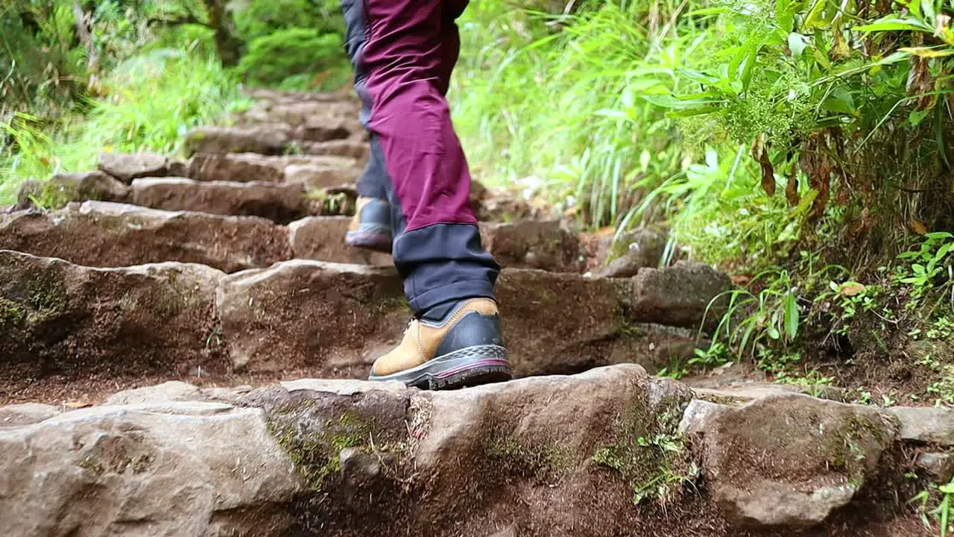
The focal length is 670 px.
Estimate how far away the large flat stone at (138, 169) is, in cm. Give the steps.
Edges: (98, 168), (169, 168)
True span: about 27.1 cm
Apparent span = 169 - 98 = 71 px
Distance from the camera = focal length * true span / apparent span = 670 * 27.1 / 71 = 255.7 cm
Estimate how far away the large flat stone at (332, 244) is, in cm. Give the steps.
Edges: (290, 247), (390, 256)
True span: about 31.9 cm
Apparent span = sqrt((390 - 290)^2 + (256 - 247)^2) = 100 px
Distance from the camera = focal length * true span / apparent span = 670 * 31.9 / 100 = 213.7 cm
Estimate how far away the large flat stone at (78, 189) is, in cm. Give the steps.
Edges: (16, 197), (128, 186)
True span: about 37.1 cm
Apparent span = sqrt((128 - 16)^2 + (197 - 186)^2) = 113 px
Distance from the camera = focal length * true span / apparent span = 670 * 37.1 / 113 = 220.0 cm
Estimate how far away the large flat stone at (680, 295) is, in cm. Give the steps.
Edges: (631, 290), (728, 299)
True span: about 26.8 cm
Apparent span = sqrt((728 - 631)^2 + (299 - 290)^2) = 97 px
Distance from the camera = focal length * true span / apparent span = 670 * 26.8 / 97 = 185.1 cm
